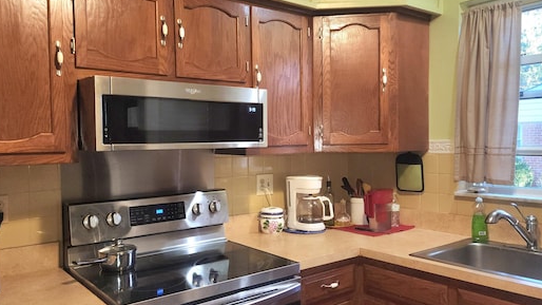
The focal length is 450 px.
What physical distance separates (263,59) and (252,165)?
59 centimetres

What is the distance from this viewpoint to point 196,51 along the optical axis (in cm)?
188

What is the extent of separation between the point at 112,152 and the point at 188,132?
0.39m

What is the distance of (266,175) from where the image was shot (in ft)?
8.09

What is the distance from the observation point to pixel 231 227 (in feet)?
7.56

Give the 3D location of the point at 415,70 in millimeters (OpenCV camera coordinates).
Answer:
(759, -431, 2387)

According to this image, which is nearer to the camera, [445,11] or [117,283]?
[117,283]

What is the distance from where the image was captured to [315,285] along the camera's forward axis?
1.90 meters

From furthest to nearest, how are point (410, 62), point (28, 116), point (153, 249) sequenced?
point (410, 62) → point (153, 249) → point (28, 116)

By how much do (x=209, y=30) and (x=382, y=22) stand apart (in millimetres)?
898

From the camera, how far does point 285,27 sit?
7.21ft

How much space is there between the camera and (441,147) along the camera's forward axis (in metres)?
2.43

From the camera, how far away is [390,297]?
6.49 ft

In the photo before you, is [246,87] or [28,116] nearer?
[28,116]

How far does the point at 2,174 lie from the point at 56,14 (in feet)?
2.11

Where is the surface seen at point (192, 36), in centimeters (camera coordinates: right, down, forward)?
(-33, -48, 187)

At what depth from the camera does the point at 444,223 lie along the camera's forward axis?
240 cm

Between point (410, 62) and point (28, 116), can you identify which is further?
point (410, 62)

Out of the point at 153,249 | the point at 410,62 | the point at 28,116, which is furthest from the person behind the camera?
the point at 410,62

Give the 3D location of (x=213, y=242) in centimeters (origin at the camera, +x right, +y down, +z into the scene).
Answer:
(-28, 43, 215)

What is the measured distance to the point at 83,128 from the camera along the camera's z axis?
5.23 feet

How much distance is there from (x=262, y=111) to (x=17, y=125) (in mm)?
945

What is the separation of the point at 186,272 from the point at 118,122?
0.61 metres
